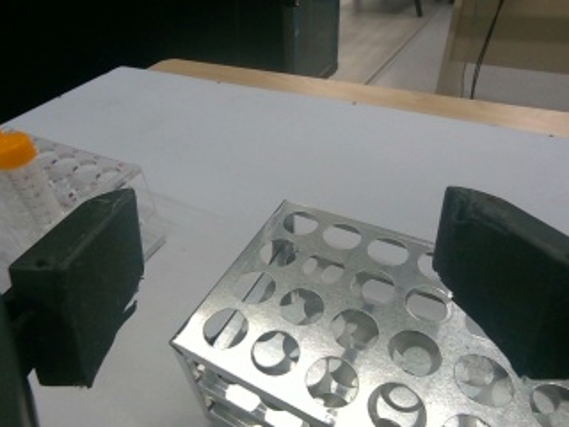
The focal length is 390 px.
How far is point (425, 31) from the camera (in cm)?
282.6
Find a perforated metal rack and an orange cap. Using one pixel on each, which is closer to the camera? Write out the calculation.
Perforated metal rack: at (328, 338), depth ≈ 15.0 cm
Orange cap: at (11, 150), depth ≈ 19.4 cm
Comparison: 15.0 < 19.4
Answer: perforated metal rack
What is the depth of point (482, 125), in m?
0.403
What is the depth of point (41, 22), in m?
0.934
